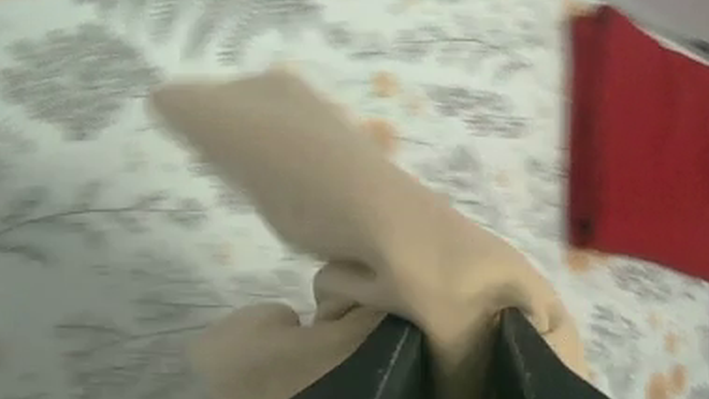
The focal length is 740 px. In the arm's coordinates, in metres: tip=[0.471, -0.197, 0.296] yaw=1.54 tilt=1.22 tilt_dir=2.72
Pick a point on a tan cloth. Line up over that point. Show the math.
Tan cloth: pixel (401, 251)
Where the gripper would land: (37, 338)
Error right in the picture: about -0.023 m (measured parallel to the ground, though from here the point appears right of the landing spot)
Error up in the picture: about 0.009 m
Picture right, in the arm's axes = (cos(yaw), sin(yaw)) = (cos(1.54), sin(1.54)) = (0.031, 1.000)
Picture up, in the arm's axes = (-sin(yaw), cos(yaw)) = (-1.000, 0.031)
Move = error right * picture right + error up * picture up = -0.023 * (0.031, 1.000) + 0.009 * (-1.000, 0.031) = (-0.010, -0.023) m
Goal = tip + move = (0.471, -0.197) + (-0.010, -0.023) = (0.461, -0.220) m
Length of the move = sqrt((-0.010)^2 + (-0.023)^2) = 0.025 m
Lined up before moving (within 0.02 m)? 0.025 >= 0.02, so no
